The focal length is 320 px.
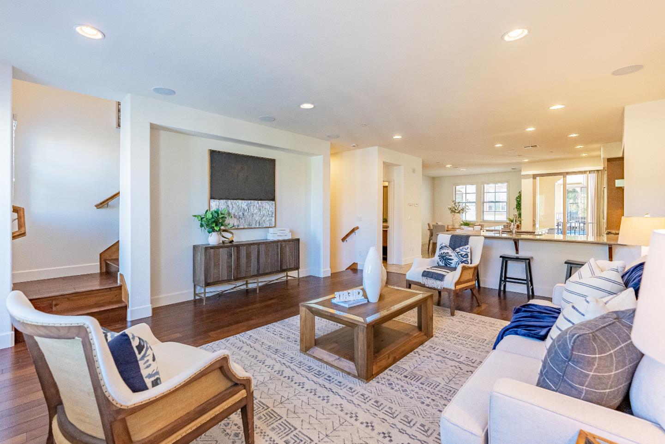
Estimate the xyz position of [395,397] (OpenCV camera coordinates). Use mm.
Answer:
(426, 1187, 2145)

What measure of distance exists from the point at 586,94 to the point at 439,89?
178 centimetres

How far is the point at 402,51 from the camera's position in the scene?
271cm

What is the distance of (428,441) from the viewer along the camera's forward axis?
173cm

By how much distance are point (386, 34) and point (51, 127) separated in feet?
15.2

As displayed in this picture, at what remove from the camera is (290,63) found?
2969 millimetres

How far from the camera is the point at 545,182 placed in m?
9.20

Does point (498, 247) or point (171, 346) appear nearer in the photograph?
point (171, 346)

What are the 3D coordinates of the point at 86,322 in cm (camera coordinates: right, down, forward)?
(-81, 33, 105)

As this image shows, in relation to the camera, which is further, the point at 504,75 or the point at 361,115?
the point at 361,115

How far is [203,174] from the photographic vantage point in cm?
482

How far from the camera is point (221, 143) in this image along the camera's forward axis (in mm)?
4996

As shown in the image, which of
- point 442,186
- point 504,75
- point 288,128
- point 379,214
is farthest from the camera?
point 442,186

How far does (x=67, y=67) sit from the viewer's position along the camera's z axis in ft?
10.1

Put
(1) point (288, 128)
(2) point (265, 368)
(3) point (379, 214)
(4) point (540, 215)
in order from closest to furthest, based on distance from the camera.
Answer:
1. (2) point (265, 368)
2. (1) point (288, 128)
3. (3) point (379, 214)
4. (4) point (540, 215)

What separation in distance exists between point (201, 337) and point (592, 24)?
4255 mm

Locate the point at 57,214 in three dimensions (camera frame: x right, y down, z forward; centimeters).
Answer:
(-381, -10, 440)

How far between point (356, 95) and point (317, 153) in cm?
240

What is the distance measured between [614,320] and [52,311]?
15.3 feet

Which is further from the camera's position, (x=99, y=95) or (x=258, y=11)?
(x=99, y=95)

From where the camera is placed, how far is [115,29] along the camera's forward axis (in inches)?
94.5

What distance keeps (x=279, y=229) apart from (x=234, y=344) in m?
2.76

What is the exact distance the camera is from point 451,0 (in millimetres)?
2047
